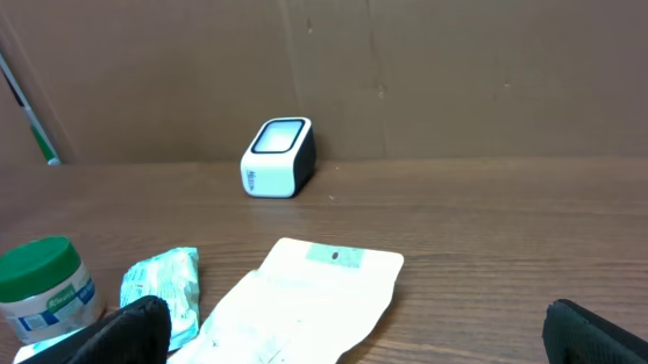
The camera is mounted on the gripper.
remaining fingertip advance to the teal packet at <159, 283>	21.9 centimetres
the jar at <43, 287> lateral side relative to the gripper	left
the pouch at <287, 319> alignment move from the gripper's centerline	left 6.6 centimetres; down 16.8 centimetres
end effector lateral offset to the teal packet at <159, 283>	left 20.3 centimetres
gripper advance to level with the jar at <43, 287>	18.2 centimetres
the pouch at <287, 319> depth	31.6 centimetres
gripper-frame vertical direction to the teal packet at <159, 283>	down
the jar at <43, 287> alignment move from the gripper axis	left 28.1 centimetres; down 15.0 centimetres
